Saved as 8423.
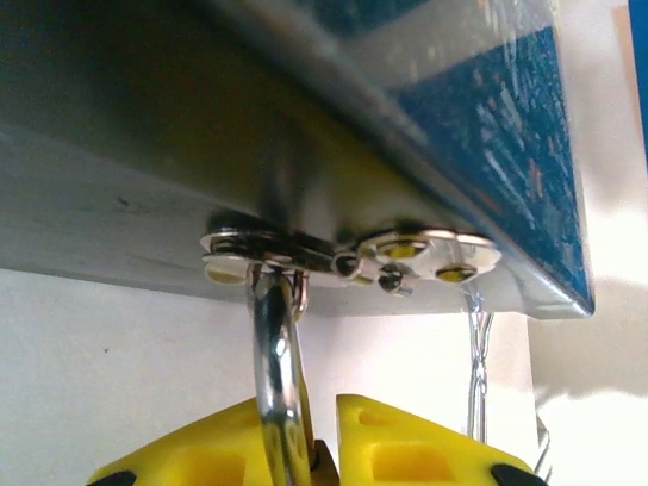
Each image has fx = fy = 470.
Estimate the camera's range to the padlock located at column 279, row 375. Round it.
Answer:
6 cm
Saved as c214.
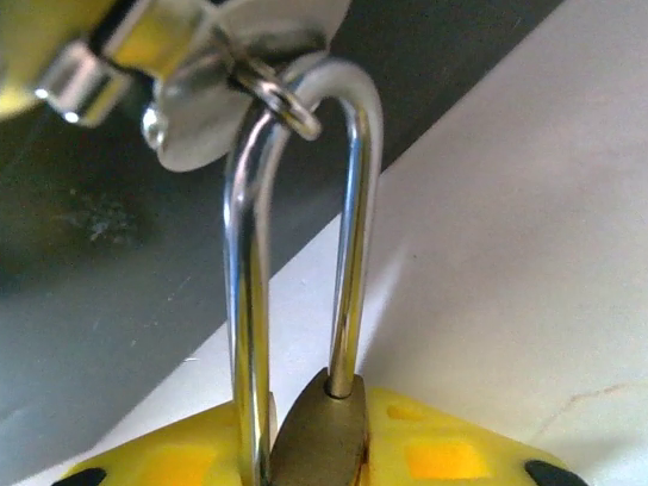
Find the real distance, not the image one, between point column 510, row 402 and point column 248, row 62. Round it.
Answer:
7 cm
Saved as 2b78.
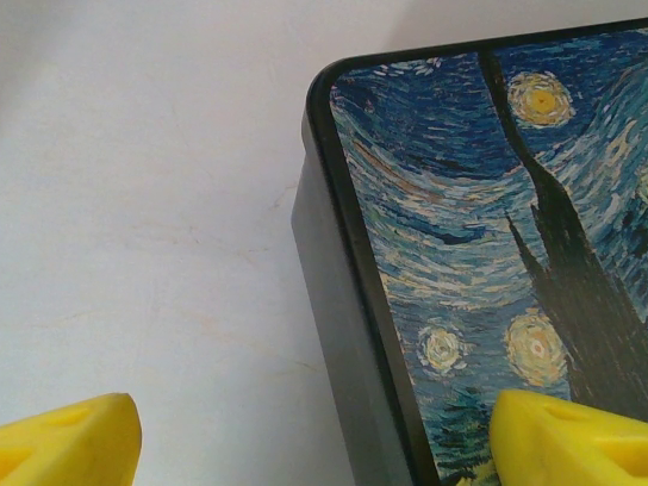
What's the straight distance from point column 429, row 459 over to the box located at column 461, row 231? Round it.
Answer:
5 cm
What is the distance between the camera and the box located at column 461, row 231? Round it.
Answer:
11 cm
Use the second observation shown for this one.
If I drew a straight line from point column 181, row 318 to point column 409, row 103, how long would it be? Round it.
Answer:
6 cm
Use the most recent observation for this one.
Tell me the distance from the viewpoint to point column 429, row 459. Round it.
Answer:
9 cm
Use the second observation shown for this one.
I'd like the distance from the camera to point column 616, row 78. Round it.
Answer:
8 cm
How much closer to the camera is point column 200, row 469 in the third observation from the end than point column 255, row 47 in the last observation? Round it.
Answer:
14 cm
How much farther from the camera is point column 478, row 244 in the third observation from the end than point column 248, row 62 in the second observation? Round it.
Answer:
3 cm
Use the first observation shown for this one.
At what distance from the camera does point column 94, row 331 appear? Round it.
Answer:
10 cm
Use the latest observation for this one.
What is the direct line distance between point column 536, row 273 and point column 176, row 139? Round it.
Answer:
15 cm
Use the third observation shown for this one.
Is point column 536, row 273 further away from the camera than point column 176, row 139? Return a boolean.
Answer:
False
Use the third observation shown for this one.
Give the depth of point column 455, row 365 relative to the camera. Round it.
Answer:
10 cm
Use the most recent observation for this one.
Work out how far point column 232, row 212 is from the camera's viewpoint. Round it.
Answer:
19 cm
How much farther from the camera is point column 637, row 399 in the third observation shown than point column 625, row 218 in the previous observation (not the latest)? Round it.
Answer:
2 cm
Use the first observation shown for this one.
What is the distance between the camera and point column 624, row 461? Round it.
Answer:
53 cm
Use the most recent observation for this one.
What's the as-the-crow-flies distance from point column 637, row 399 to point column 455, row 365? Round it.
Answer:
4 cm
